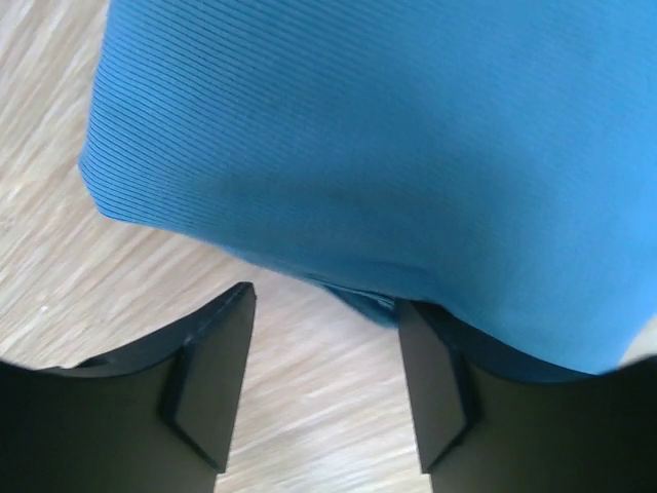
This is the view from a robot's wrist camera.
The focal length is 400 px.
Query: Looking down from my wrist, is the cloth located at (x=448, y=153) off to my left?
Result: No.
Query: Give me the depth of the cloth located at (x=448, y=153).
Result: 4.5 in.
